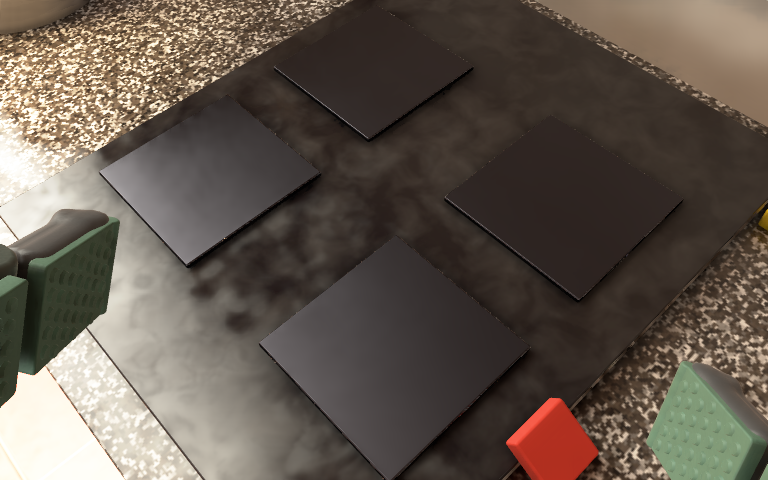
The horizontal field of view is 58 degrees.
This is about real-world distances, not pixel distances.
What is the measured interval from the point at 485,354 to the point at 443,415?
71 millimetres

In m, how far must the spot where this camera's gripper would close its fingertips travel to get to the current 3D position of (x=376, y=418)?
0.451

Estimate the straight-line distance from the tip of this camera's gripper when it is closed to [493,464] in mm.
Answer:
453

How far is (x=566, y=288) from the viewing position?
67.0cm

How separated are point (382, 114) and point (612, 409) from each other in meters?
0.414

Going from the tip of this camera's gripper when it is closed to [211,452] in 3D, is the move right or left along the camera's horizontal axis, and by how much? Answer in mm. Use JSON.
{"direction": "left", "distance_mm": 151}

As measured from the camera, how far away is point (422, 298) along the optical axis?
26.33 inches

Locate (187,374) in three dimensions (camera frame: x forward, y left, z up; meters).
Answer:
(0.639, 0.182, -0.124)

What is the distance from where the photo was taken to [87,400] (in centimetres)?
64.8

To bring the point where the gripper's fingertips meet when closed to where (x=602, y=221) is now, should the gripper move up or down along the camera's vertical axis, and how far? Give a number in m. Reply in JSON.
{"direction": "up", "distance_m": 0.042}

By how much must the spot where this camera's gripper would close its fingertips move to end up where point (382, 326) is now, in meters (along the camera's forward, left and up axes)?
(0.483, 0.004, -0.058)

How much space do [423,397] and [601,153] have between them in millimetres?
353

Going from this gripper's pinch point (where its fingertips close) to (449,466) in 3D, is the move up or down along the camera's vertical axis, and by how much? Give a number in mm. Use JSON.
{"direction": "down", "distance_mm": 167}

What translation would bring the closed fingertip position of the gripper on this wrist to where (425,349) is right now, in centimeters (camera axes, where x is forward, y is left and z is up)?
(46.8, -3.5, -7.8)

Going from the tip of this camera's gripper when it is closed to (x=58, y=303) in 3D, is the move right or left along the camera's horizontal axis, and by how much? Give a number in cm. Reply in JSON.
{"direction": "left", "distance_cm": 6.8}

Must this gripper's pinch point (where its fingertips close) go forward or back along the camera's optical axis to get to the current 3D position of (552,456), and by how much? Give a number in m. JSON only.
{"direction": "forward", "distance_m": 0.405}

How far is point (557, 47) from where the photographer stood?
89.1 centimetres

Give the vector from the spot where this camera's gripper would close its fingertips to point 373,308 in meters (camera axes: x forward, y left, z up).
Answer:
(0.495, 0.013, -0.043)

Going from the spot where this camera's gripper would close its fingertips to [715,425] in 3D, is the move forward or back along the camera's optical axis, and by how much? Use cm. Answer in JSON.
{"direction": "back", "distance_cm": 2.0}

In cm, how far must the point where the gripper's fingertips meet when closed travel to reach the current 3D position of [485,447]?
45.6
